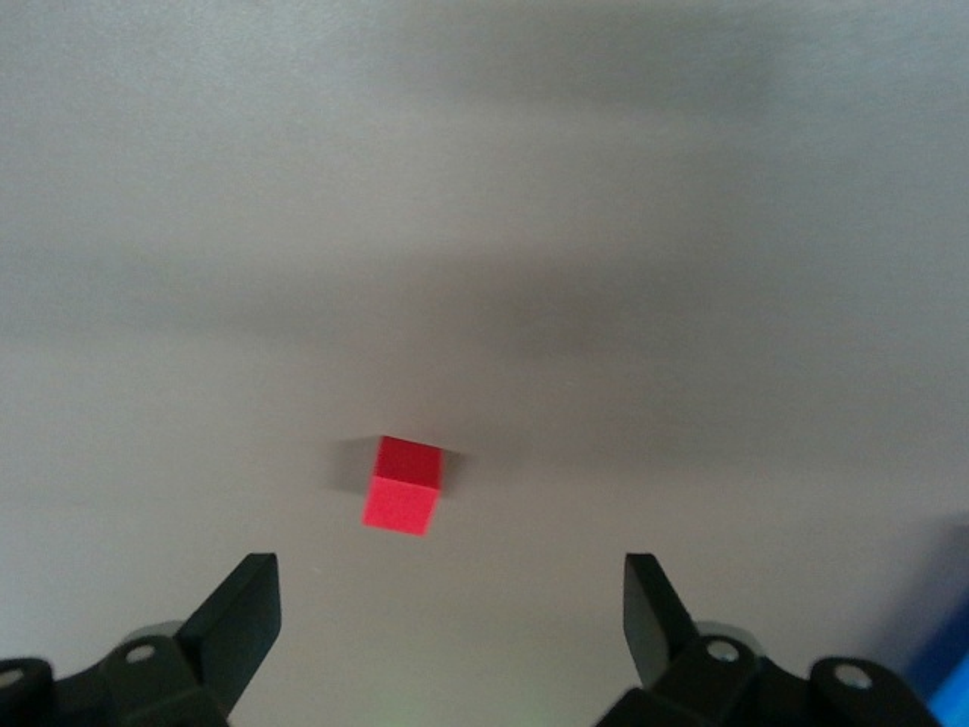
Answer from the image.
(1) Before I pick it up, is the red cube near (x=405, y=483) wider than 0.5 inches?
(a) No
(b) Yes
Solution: b
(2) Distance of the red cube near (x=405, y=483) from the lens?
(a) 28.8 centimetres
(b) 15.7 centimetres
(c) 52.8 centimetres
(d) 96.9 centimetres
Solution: a
